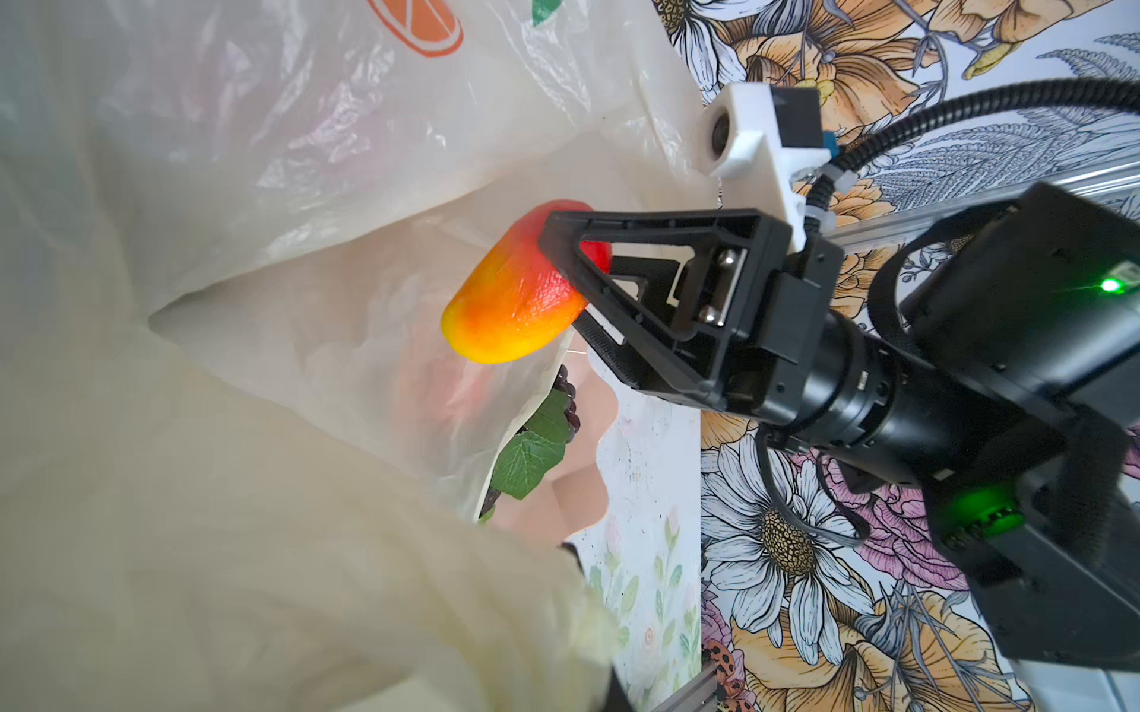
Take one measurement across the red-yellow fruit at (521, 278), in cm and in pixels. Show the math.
True size ≈ 4.5 cm
Edge pixels: (489, 251), (573, 322)
Apparent size = √((573 − 489)² + (322 − 251)²) = 110 px
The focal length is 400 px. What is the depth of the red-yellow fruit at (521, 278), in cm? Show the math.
Distance = focal length × true size ÷ apparent size = 400 × 4.5 ÷ 110 = 16.4 cm
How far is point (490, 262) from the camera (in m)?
0.17
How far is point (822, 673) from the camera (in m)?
0.64
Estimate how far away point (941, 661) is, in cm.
56.5
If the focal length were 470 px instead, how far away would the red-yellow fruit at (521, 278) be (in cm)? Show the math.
Distance = focal length × true size ÷ apparent size = 470 × 4.5 ÷ 110 = 19.2 cm
